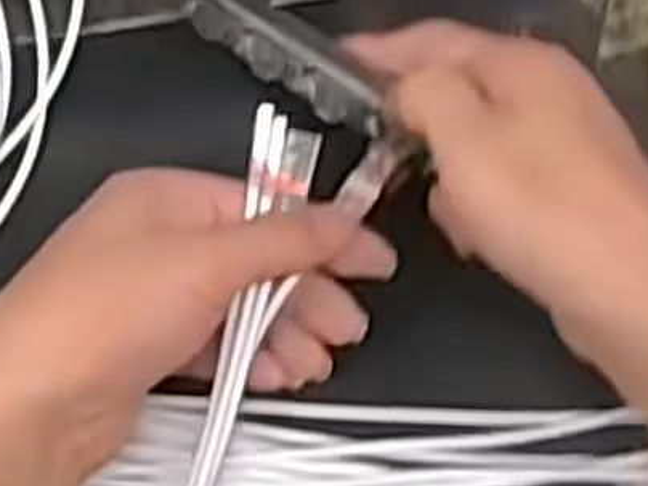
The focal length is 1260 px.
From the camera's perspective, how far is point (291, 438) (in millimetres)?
420

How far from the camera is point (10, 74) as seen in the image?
46.6cm

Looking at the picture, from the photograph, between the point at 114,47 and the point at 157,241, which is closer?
the point at 157,241

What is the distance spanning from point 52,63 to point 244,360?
14.4cm

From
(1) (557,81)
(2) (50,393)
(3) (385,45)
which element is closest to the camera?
(2) (50,393)

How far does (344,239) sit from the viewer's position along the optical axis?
0.411 meters

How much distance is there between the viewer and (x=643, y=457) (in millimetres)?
417

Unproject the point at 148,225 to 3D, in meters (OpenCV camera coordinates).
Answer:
(-0.054, -0.005, 0.384)

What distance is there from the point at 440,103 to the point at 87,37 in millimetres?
150

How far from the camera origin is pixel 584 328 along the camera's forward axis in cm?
37.7

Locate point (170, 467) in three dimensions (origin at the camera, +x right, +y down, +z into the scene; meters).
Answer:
(-0.052, 0.075, 0.421)

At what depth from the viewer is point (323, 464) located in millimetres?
417

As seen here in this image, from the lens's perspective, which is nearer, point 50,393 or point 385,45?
point 50,393

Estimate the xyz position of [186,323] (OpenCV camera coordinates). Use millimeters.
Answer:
(-42, 25, 385)

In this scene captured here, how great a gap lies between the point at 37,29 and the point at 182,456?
6.68 inches

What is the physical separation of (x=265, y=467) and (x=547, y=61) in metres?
0.161

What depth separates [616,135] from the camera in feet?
1.293

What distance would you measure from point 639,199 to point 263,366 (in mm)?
133

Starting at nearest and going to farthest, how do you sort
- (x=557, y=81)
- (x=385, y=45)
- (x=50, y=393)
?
(x=50, y=393) → (x=557, y=81) → (x=385, y=45)

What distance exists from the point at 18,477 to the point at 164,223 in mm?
88

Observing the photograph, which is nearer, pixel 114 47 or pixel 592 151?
pixel 592 151

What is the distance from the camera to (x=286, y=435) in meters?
0.420

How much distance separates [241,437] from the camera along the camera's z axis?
41.9cm
